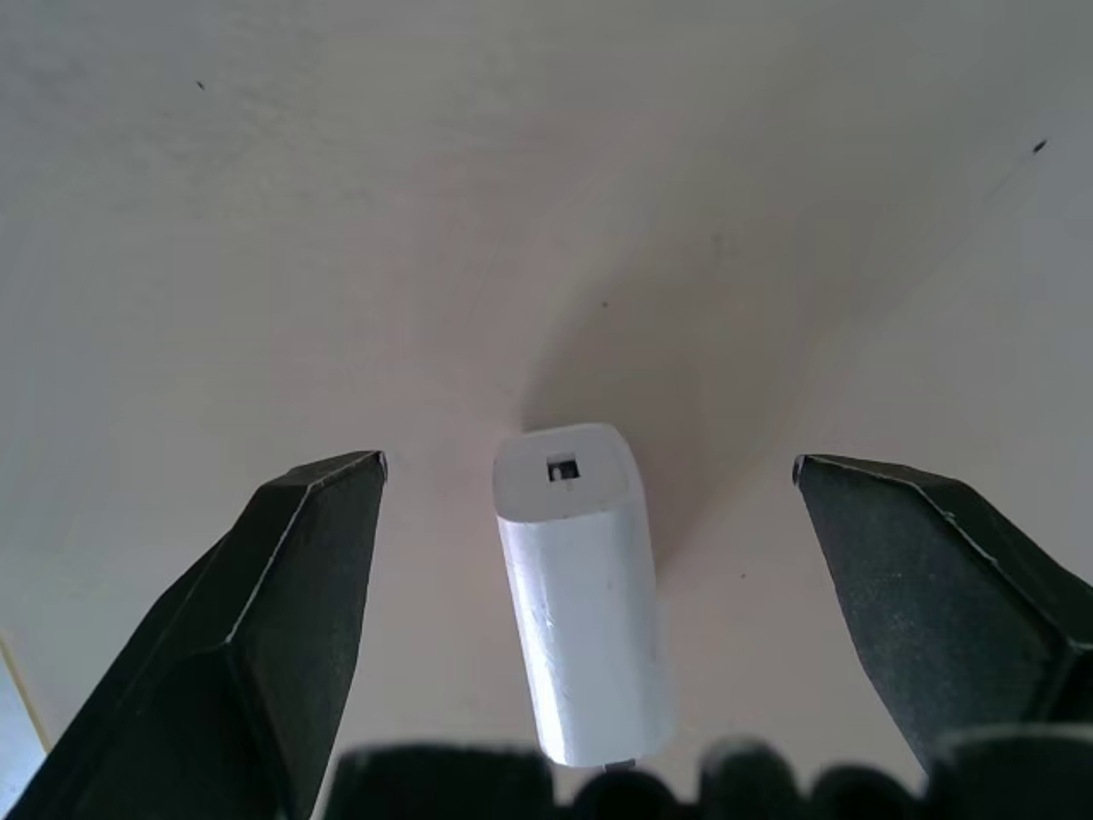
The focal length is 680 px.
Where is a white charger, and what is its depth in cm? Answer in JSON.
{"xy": [581, 590], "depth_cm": 11.4}
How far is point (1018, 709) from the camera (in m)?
0.062
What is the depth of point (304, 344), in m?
0.133
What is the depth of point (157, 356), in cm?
13.2
